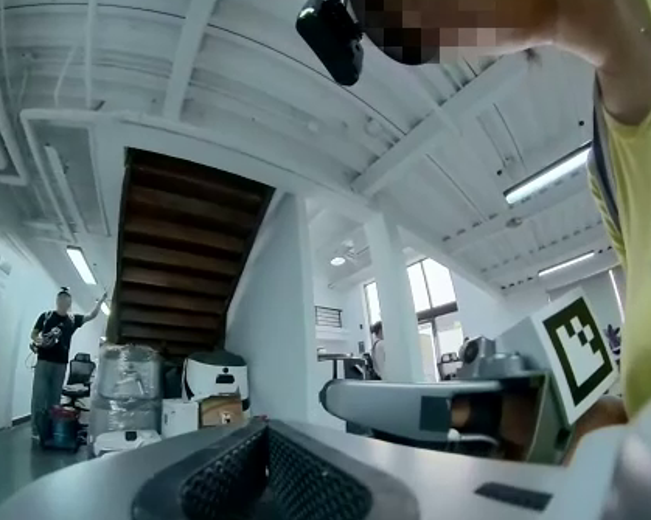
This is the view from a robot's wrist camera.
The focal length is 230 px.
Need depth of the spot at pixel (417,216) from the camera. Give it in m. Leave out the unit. 2.98
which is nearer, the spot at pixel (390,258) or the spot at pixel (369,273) spot at pixel (390,258)
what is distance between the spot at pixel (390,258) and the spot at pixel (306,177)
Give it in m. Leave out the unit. 1.04
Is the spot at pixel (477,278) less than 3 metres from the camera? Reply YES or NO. NO
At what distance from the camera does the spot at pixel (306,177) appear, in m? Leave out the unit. 1.93
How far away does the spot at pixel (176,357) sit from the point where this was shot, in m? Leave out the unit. 2.41
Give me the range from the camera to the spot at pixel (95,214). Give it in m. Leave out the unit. 1.91
